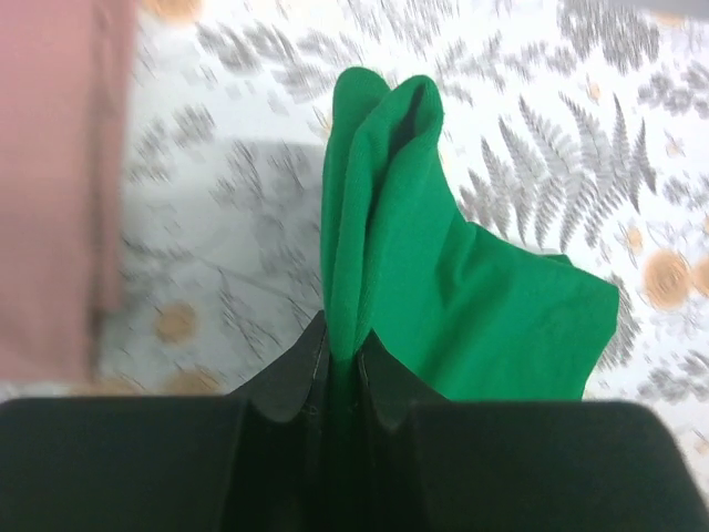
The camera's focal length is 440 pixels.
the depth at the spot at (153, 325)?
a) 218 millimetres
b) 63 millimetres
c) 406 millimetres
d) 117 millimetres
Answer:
a
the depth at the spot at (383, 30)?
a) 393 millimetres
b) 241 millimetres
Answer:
b
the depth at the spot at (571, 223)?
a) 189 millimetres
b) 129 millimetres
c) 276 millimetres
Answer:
c
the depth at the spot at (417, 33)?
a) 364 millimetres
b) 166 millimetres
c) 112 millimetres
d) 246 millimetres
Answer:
d
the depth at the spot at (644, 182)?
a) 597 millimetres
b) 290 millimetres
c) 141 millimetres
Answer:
b
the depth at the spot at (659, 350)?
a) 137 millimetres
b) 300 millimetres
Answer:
b
